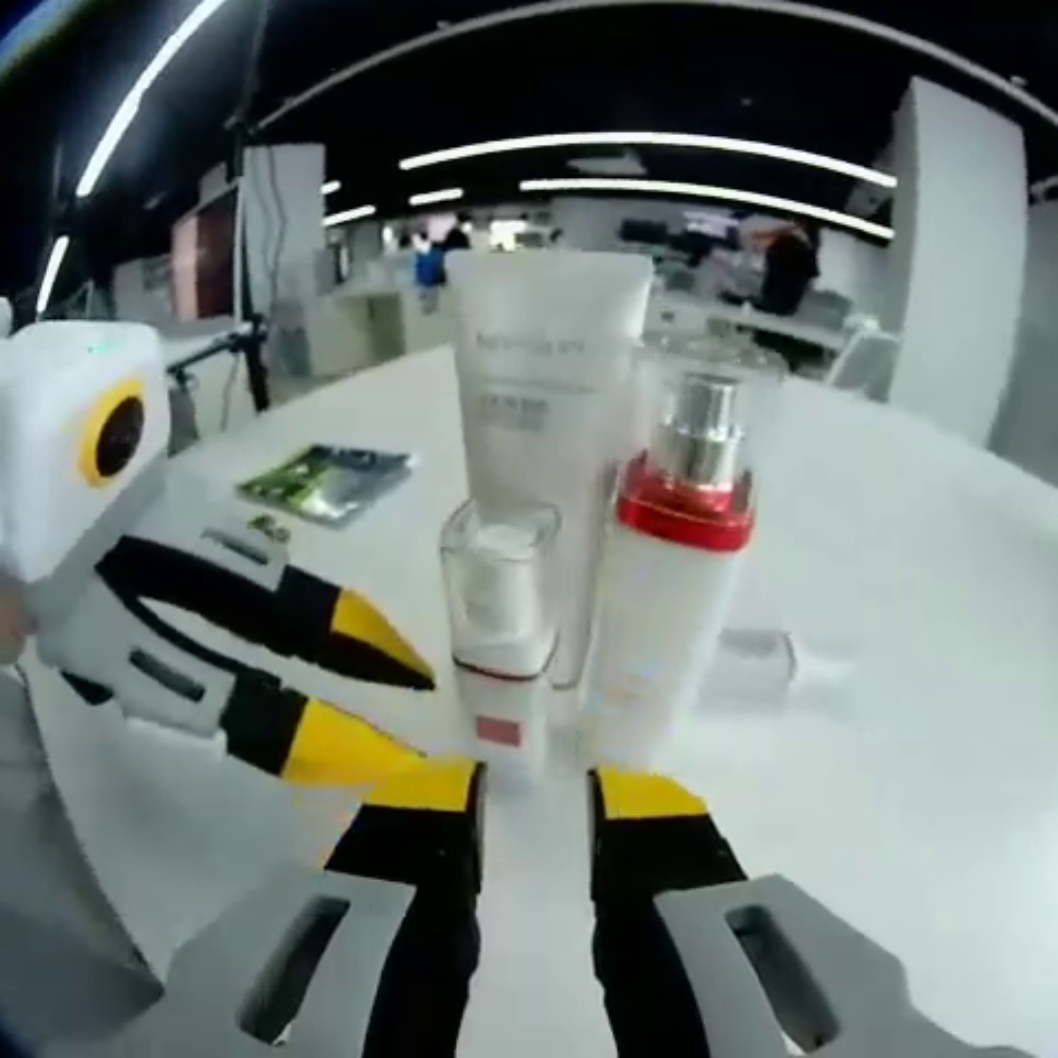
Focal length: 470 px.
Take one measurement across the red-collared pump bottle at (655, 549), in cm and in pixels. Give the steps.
Physical size ≈ 3.7 cm
Opposite edges: (607, 540), (739, 566)
Apparent size = √((739 − 607)² + (566 − 540)²) = 135 px
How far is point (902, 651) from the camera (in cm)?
23.5
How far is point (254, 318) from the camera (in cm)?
59.7
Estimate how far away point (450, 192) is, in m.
3.425
